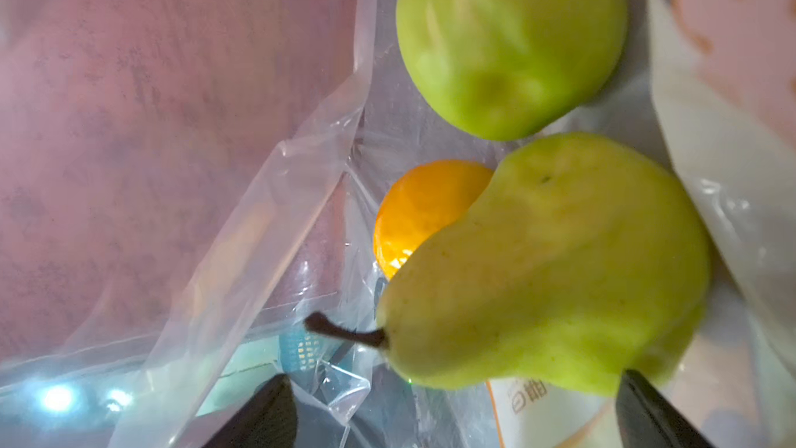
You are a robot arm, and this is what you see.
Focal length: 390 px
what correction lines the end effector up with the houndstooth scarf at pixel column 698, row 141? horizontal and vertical can't see any houndstooth scarf
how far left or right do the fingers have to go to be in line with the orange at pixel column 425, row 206 left 0.5 inches
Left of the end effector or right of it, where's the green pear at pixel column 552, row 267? right
